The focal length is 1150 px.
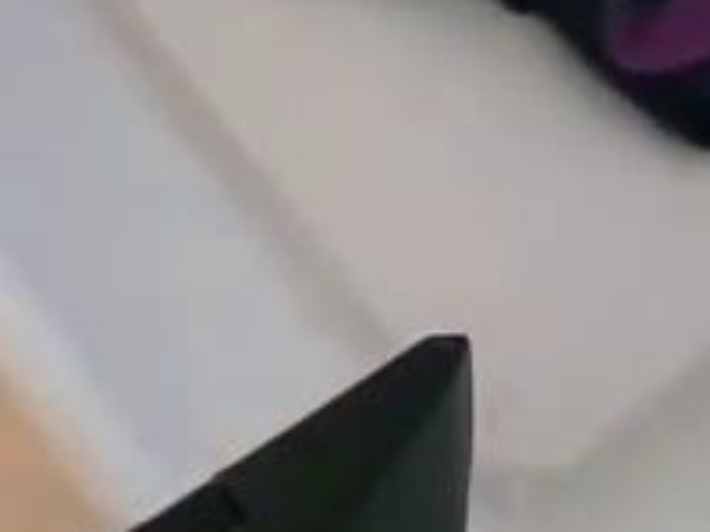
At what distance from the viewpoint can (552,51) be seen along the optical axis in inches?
13.81

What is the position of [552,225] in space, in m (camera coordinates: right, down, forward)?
(0.060, -0.012, 0.347)

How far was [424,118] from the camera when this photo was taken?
35.5 cm

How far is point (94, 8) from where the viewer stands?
1.217 feet

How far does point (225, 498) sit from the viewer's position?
7.4 cm

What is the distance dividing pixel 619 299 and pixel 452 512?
0.26 meters

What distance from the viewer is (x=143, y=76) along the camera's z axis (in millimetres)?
367

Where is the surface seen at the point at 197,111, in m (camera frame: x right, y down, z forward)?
(-0.046, -0.047, 0.363)

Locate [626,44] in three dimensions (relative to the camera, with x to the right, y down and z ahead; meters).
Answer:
(0.074, -0.061, 0.305)

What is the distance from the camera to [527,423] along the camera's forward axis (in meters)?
0.34

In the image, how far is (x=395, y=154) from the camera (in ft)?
1.17

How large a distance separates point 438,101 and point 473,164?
2.3 cm

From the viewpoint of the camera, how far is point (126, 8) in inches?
14.59

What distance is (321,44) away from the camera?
1.186ft
